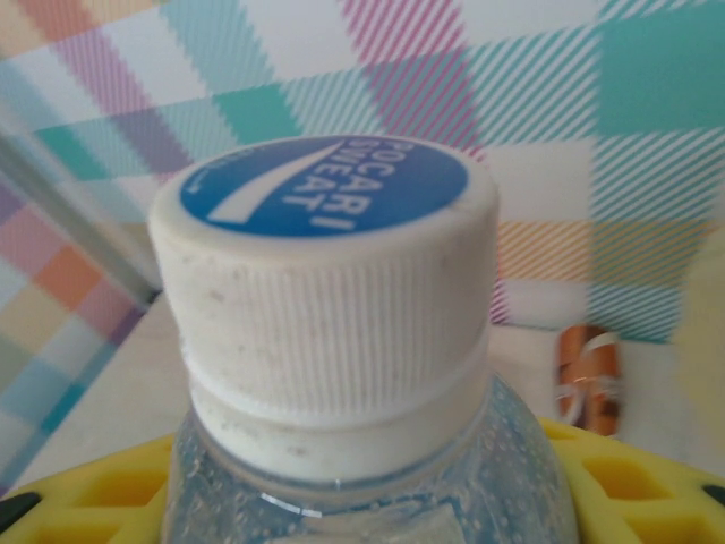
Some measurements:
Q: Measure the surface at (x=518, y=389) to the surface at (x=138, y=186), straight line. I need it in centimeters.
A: Roughly 56.5 centimeters.
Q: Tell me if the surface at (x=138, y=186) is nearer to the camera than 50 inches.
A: Yes.
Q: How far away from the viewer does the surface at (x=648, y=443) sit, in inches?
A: Roughly 16.4 inches.
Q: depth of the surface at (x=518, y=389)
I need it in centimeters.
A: Roughly 49.5 centimeters.
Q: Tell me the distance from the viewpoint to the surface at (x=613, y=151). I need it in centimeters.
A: Roughly 34.9 centimeters.
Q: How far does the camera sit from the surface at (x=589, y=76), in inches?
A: Roughly 12.4 inches.
